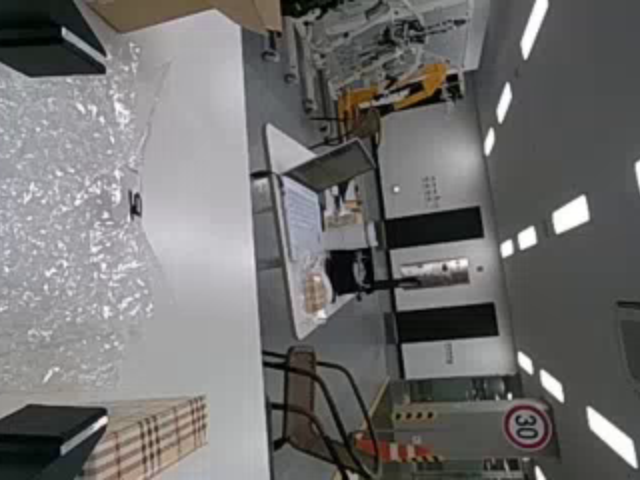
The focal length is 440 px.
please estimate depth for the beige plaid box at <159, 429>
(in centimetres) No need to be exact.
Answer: Approx. 24 cm
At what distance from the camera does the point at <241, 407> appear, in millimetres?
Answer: Approx. 566 mm
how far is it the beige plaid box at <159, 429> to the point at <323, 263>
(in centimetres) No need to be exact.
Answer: Approx. 125 cm
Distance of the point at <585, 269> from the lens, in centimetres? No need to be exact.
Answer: Approx. 474 cm
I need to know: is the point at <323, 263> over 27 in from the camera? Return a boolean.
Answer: True
